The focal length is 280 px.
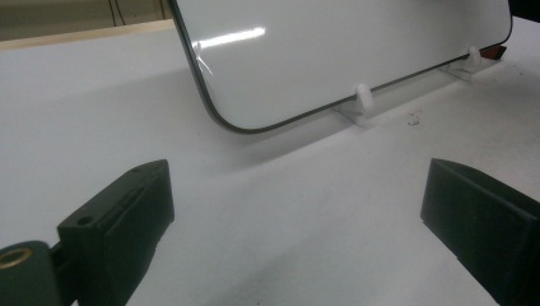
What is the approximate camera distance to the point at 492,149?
0.229m

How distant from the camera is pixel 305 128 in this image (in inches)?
9.37

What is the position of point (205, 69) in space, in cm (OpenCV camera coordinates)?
(-4.1, -5.3, 17.4)

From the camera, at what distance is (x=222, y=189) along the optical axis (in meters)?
0.189

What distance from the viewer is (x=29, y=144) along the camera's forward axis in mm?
209

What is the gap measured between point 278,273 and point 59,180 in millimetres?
161

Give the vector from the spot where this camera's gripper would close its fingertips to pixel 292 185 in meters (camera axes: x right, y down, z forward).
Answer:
(0.006, 0.015, 0.081)

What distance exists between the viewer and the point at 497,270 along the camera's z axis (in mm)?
66

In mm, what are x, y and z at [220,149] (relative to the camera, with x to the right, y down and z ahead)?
(-38, -3, 216)

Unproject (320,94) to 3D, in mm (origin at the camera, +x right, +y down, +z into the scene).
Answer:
(38, -44, 211)

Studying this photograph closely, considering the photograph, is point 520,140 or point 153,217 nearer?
point 153,217

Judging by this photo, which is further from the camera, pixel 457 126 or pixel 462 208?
pixel 457 126

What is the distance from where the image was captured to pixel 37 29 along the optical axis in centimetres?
123.1

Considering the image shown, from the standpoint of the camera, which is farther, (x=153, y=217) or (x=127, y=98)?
(x=127, y=98)

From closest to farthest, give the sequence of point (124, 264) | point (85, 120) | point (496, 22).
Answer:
point (124, 264)
point (85, 120)
point (496, 22)

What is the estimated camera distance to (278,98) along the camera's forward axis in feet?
0.641

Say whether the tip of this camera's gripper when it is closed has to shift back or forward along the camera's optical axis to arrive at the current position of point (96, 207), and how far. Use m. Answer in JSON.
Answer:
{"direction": "back", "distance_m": 0.050}

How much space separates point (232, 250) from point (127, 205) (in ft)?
0.336

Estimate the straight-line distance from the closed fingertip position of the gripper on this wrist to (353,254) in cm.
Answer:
8.0

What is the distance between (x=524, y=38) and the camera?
0.408 metres

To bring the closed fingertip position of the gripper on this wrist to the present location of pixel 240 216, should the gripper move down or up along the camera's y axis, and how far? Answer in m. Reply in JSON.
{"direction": "down", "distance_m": 0.032}

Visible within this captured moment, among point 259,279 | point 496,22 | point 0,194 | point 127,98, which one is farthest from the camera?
point 496,22

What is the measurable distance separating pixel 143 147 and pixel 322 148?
14.1 cm

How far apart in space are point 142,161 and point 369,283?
0.562ft

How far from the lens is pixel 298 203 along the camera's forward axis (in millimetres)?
184

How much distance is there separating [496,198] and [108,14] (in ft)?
5.187

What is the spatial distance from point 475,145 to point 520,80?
161mm
